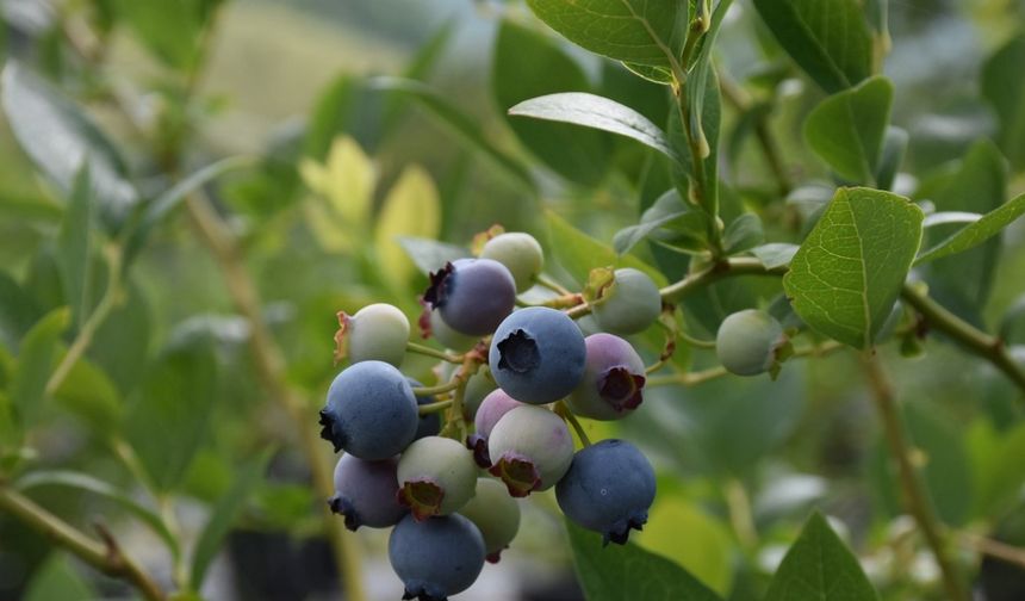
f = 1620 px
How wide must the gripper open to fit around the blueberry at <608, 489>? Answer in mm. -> 14 millimetres
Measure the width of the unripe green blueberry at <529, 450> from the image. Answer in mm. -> 12 millimetres
